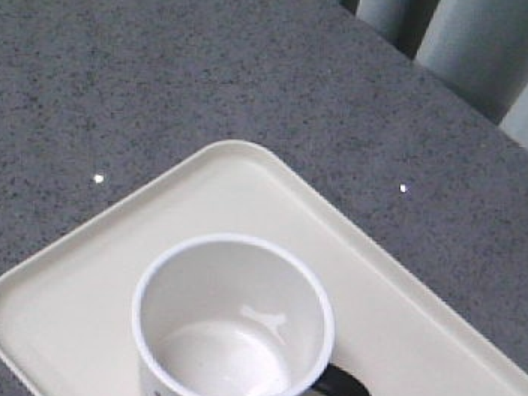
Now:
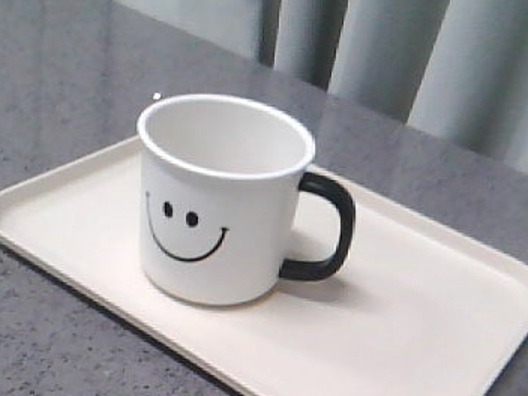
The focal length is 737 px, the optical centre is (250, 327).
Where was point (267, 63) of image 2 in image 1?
[349, 7]
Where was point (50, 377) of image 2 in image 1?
out of view
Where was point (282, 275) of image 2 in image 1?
out of view
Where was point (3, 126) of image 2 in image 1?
[20, 136]
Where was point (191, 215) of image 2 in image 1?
out of view
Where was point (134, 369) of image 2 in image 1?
out of view
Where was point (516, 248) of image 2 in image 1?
out of view
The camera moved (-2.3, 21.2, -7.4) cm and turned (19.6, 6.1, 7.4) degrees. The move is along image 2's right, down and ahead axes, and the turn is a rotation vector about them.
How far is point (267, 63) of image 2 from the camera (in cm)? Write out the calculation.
In image 1: (349, 7)
Lens distortion: small
Without the rotation = (349, 7) rotated by (-19.6, -6.1, -7.4) degrees = (242, 274)
Disparity in y = 274 - 63 = 211 px
Pixels from centre = 274 - 327 = -53 px
Depth = (focal length * move down - pixels from centre * move ahead) / disparity = (737 * 21.2 - (-53) * (-7.4)) / 211 = (15624.4 - 392.2) / 211 = 15232.2 / 211 = 72.2 cm
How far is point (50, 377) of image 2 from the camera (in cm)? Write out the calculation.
In image 1: out of view, so can't triangulate
Depth ≈ 36.3 cm
